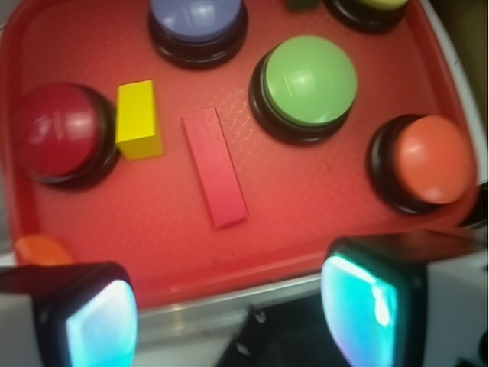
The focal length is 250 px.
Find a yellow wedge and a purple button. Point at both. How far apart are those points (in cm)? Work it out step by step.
Yellow wedge: at (140, 120), depth ~ 19.6 cm
Purple button: at (196, 24), depth ~ 19.4 cm
Gap in the image plane ~ 8.9 cm
Depth gap = 19.6 - 19.4 = 0.2 cm
Distance = sqrt(gap in the image plane**2 + depth gap**2) = sqrt(8.9**2 + 0.2**2) = 8.9 cm
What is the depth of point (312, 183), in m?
0.216
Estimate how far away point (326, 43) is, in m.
0.193
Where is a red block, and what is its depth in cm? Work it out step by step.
Pixel: (215, 166)
Edges: (197, 110), (232, 223)
Apparent size = sqrt((232 - 197)**2 + (223 - 110)**2) = 118 px
Physical size ~ 9.4 cm
Distance from the camera = focal length * physical size / apparent size = 250 * 9.4 / 118 = 19.9 cm
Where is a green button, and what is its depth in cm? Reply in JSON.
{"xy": [308, 82], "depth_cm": 18.8}
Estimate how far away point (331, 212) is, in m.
0.214
